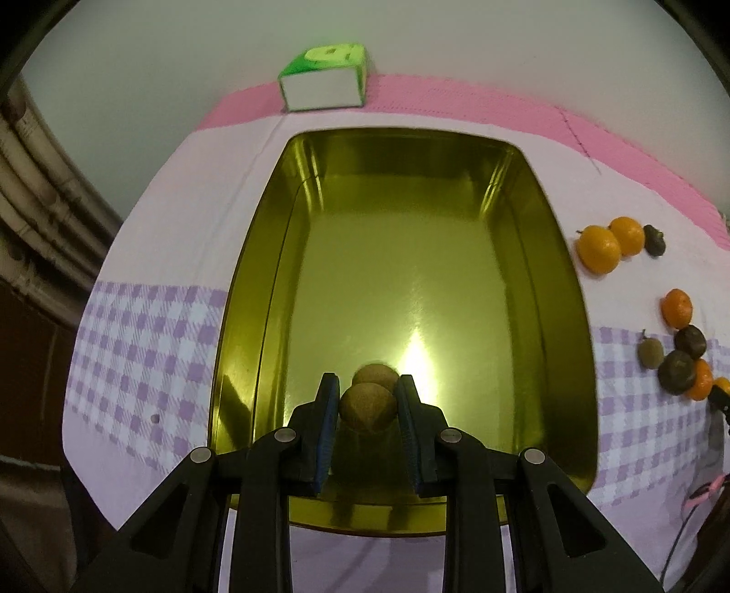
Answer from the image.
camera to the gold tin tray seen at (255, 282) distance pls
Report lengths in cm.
Close to 14.5 centimetres.

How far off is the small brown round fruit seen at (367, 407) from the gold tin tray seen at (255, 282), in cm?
Approximately 9.0 centimetres.

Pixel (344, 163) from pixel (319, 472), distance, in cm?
About 20.8 centimetres.

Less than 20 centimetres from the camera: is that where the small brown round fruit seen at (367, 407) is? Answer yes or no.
yes

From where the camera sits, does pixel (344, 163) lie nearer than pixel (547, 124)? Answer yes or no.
yes

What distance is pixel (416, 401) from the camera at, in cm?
9.8 centimetres or so.

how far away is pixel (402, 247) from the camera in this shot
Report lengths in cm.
18.4 centimetres or so.

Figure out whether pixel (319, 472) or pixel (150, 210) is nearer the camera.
Pixel (319, 472) is nearer.

